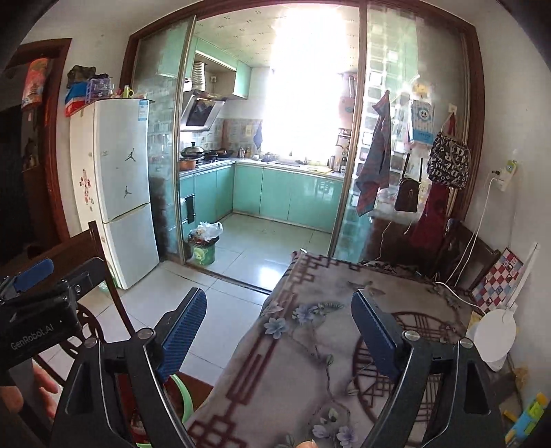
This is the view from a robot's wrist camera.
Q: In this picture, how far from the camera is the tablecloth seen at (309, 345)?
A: 0.430 metres.
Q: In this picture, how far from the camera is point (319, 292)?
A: 0.603 metres.
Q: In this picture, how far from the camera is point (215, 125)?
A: 2.927 metres.
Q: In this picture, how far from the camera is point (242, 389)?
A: 0.318 metres.
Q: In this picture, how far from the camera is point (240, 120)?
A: 3.044 metres.
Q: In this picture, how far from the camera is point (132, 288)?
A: 1.417 metres.
